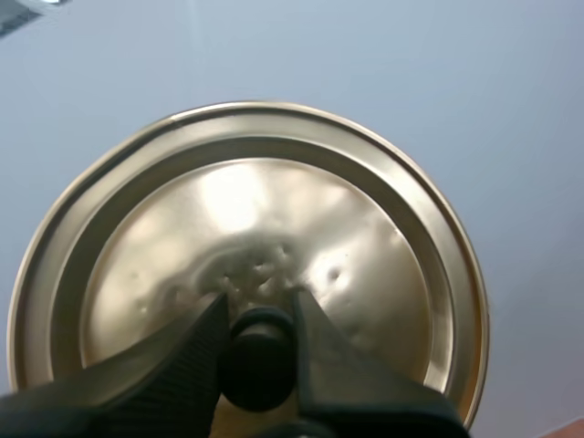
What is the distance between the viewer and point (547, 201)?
1.443ft

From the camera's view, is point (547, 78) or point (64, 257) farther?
point (547, 78)

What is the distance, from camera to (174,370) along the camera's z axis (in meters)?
0.079

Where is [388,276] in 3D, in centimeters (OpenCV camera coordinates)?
(3.7, 2.4, 14.6)

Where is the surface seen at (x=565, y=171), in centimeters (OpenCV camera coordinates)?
(32.6, -5.6, 42.9)

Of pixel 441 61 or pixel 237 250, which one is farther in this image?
pixel 441 61

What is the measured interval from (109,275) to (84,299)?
0.55 inches

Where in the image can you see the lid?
(274, 210)

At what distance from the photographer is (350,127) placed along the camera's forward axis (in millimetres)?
143

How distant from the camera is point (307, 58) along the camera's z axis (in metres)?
0.409

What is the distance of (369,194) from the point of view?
14.8 centimetres

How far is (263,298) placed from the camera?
0.141 metres

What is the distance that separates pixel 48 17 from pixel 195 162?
0.407m

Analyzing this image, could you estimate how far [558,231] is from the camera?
1.508 ft

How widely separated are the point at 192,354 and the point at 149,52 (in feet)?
1.369

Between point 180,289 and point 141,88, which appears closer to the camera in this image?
point 180,289

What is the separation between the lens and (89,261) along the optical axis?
0.140 meters

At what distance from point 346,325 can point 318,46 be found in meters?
0.356
